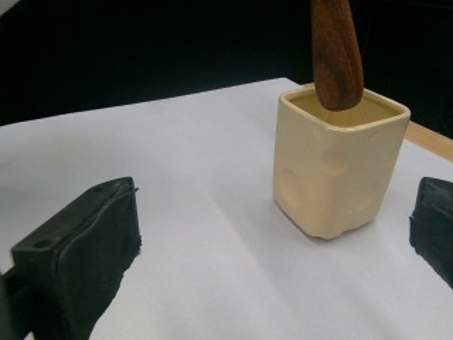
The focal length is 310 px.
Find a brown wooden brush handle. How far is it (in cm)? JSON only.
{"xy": [336, 48], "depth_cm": 18.3}
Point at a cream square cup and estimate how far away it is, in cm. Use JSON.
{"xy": [337, 148], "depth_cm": 21.0}
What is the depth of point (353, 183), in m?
0.23
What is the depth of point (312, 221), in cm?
25.4
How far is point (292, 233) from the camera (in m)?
0.28
